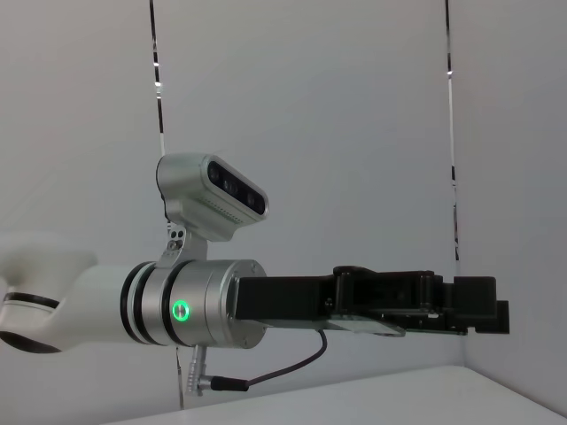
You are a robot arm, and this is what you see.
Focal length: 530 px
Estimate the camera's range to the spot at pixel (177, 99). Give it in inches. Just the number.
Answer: 27.2
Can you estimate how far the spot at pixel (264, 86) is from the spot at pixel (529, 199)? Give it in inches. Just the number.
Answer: 14.1
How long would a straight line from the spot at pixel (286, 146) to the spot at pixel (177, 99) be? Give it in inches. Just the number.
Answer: 6.1
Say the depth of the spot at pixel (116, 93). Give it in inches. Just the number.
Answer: 26.5
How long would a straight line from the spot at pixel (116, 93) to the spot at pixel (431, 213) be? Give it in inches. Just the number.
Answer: 18.0
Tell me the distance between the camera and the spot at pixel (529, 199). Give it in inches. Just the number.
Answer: 24.9
